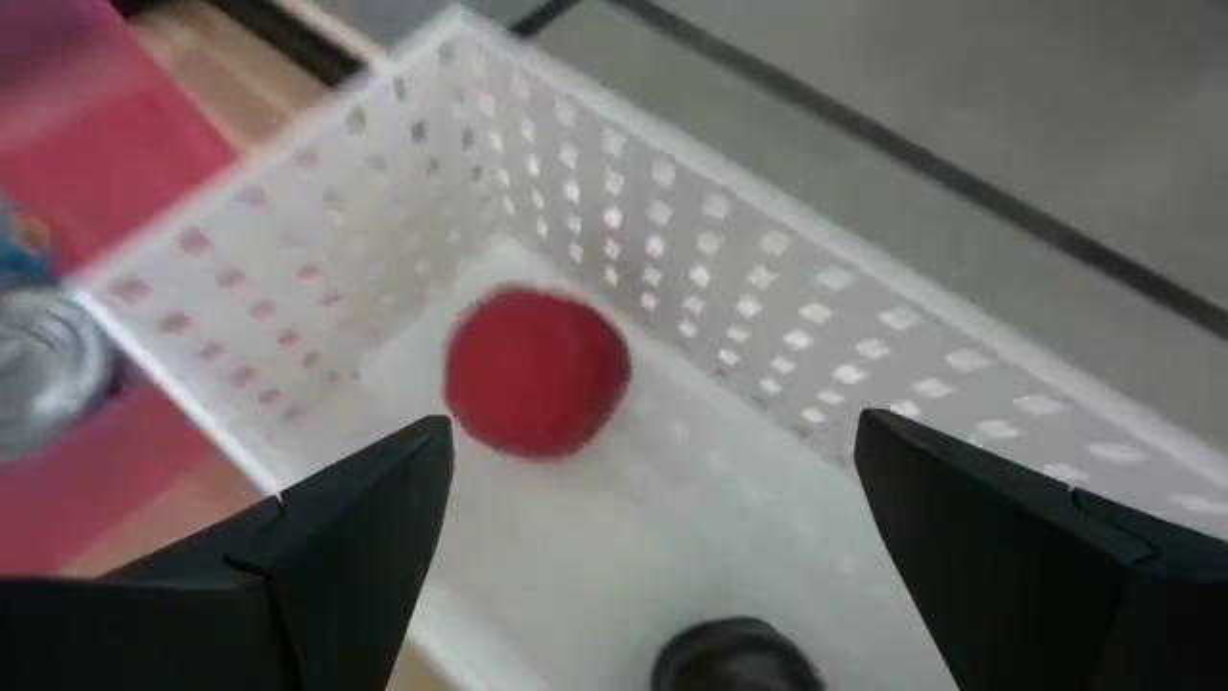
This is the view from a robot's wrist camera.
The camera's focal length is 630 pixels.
The real width of the red toy tomato is roughly 6.2 centimeters.
Looking at the red toy tomato and the tin can located at (58, 352), what sits nearer the lens is the red toy tomato.
The estimated distance from the tin can located at (58, 352) to the red toy tomato located at (540, 361) is 20.4 centimeters.
